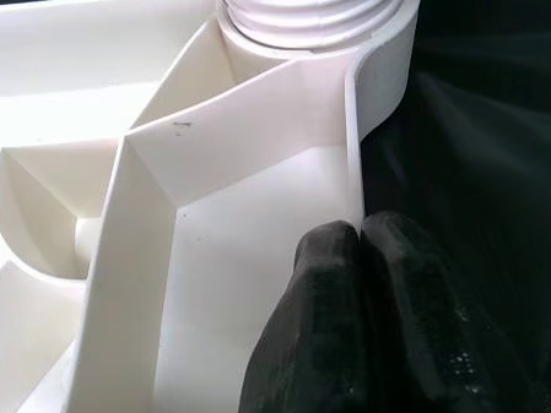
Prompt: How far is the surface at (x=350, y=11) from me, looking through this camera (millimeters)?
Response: That's 125mm.

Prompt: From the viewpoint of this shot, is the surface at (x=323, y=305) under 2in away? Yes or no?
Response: No

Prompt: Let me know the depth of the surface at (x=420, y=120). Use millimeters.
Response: 164mm.

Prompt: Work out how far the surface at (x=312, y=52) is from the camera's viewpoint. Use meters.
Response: I'd estimate 0.134m.

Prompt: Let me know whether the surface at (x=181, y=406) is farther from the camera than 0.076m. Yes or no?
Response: Yes

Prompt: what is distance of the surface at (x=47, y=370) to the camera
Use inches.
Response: The camera is 5.9in from the surface at (x=47, y=370).

